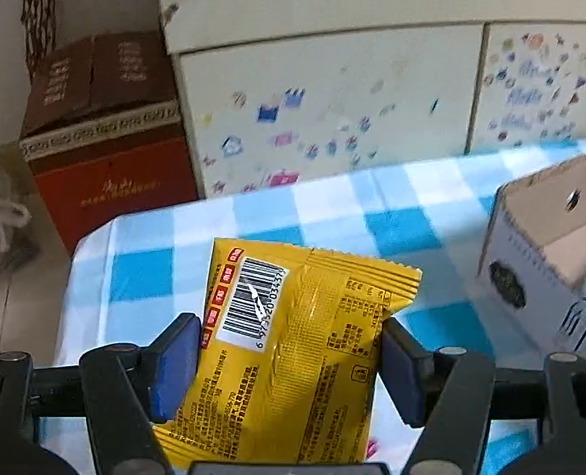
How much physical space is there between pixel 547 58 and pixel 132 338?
0.447m

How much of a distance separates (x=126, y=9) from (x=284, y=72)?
0.497 meters

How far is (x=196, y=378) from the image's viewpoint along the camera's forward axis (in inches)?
5.61

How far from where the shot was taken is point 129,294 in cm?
38.0

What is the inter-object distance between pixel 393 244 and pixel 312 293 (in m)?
0.265

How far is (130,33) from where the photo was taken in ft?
2.374

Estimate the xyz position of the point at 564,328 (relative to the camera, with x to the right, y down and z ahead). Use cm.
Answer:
(17.2, 5.9, 28.4)

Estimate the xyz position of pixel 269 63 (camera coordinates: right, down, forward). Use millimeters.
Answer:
(-18, -135, 375)

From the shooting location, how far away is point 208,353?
0.145 metres

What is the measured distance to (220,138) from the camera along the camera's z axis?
413 mm

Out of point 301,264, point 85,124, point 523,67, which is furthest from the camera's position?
point 85,124

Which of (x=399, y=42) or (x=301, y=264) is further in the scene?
(x=399, y=42)

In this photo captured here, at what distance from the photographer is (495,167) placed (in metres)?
0.469

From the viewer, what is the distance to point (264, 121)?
41.1cm

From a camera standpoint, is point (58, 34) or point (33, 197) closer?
point (58, 34)

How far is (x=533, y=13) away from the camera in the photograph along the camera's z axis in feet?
1.265

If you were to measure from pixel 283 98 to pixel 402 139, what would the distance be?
125 mm

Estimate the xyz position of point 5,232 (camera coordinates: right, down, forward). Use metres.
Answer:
(-0.434, -0.002, 0.674)

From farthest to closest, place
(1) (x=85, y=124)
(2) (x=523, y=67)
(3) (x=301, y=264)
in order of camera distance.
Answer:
(1) (x=85, y=124) > (2) (x=523, y=67) > (3) (x=301, y=264)

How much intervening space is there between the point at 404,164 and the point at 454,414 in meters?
0.415

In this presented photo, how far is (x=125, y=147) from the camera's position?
23.13 inches

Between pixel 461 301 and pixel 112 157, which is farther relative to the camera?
pixel 112 157

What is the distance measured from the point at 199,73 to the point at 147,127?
235 mm
